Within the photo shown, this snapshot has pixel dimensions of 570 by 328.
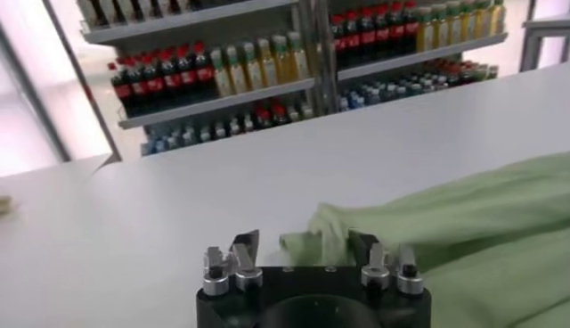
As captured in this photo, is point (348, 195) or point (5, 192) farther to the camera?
point (5, 192)

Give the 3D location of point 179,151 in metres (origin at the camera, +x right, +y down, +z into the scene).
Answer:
(-0.213, -0.031, 0.573)

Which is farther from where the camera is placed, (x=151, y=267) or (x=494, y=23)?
(x=494, y=23)

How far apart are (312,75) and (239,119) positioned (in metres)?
0.44

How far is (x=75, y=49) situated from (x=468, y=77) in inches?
77.84

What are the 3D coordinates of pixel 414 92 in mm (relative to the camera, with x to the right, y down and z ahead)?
(628, -370, 1444)

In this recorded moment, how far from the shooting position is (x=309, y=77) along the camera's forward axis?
1.34 metres

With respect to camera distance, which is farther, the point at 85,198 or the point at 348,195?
the point at 85,198

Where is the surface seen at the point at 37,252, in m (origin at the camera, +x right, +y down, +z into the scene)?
(-0.300, 0.103, 0.348)

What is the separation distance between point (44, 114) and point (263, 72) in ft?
4.61

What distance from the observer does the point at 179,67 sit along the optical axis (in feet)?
4.03

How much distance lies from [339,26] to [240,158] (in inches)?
41.60

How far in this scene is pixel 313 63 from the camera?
1304 mm

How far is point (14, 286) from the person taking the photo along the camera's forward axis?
0.990 ft

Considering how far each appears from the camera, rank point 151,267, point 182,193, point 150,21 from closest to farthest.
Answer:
point 151,267, point 182,193, point 150,21

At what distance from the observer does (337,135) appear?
0.51 m

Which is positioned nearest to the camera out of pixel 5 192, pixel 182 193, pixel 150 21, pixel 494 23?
pixel 182 193

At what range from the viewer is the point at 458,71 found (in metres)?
1.47

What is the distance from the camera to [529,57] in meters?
1.28

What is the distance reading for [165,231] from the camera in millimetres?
345

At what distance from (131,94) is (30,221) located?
0.94 metres

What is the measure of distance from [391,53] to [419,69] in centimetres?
33.9

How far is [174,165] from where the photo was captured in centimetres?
51.6
